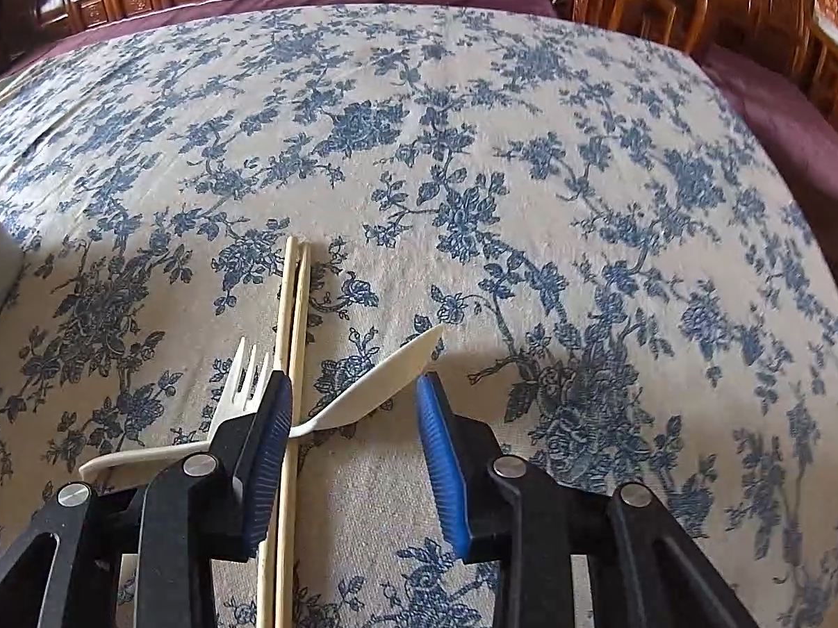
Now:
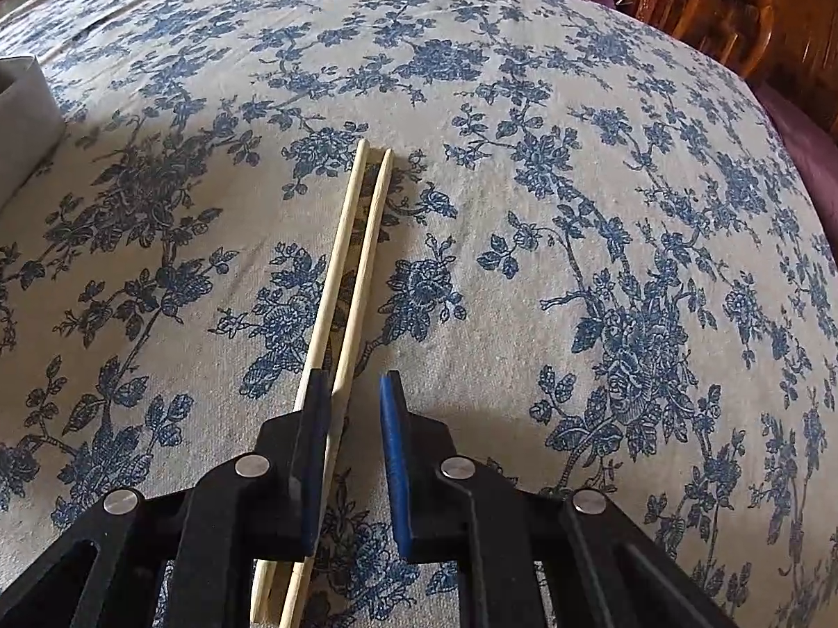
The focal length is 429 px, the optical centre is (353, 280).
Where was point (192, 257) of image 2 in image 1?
[143, 382]
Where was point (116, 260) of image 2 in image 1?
[82, 391]
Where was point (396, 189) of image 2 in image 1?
[318, 285]
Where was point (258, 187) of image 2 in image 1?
[193, 304]
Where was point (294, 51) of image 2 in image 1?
[218, 146]
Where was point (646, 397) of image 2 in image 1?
[592, 450]
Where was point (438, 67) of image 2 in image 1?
[357, 136]
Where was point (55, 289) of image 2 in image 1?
[37, 421]
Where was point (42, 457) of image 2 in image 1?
hidden
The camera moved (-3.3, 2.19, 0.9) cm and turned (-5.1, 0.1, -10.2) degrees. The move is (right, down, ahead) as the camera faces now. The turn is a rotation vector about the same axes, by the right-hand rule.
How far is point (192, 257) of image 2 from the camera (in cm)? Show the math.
Match in image 1: (143, 382)
Lens distortion: too large to triangulate
Depth: about 16.1 cm
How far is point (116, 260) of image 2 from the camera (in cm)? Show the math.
Match in image 1: (82, 391)
Lens distortion: too large to triangulate
Depth: about 16.0 cm
